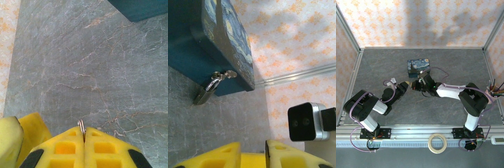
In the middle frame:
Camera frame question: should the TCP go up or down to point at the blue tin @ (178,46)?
Up

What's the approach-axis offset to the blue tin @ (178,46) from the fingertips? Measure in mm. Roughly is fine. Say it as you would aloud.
Ninety-four millimetres

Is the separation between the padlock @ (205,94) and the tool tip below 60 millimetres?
No

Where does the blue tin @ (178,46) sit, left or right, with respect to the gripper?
Left

